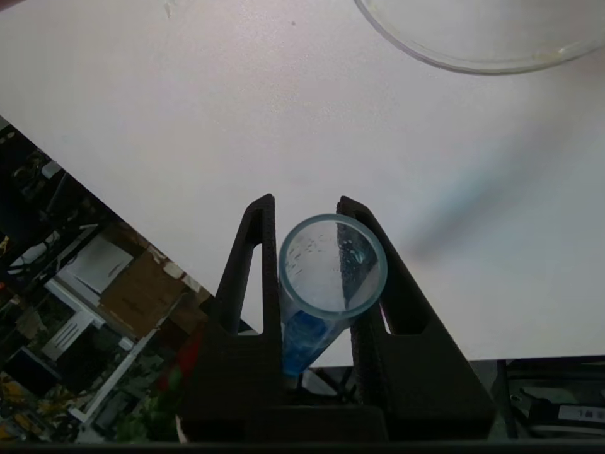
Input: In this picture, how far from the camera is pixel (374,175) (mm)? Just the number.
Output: 222
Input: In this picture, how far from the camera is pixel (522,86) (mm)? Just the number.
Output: 157
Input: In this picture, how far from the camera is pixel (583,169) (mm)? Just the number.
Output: 168
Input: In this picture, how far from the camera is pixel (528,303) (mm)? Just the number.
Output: 232
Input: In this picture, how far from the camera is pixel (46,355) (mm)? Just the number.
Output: 2318
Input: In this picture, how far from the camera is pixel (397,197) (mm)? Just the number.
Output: 225
